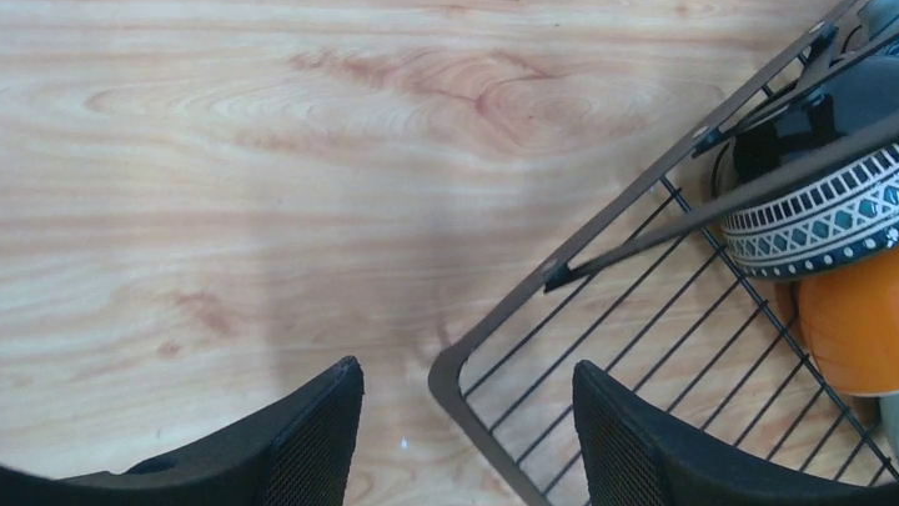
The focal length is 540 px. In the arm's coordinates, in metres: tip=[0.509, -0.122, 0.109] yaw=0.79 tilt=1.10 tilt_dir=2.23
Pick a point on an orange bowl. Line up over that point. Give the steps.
Orange bowl: pixel (894, 309)
Spot straight below the gripper: (412, 386)
Gap right in the image ≈ 0.179 m
Gap up in the image ≈ 0.032 m
Image right, in the arm's axes = (cos(yaw), sin(yaw)) = (cos(0.79), sin(0.79)) = (0.704, 0.710)
Image up, in the arm's axes = (-sin(yaw), cos(yaw)) = (-0.710, 0.704)
Move = gap right × image right + gap up × image up = 0.179 × (0.704, 0.710) + 0.032 × (-0.710, 0.704) = (0.103, 0.150) m
Goal = tip + move = (0.509, -0.122) + (0.103, 0.150) = (0.612, 0.028) m
Distance to move = √(0.103² + 0.150²) = 0.182 m
Lined up before the move (within 0.02 m)? 0.182 ≥ 0.02, so no
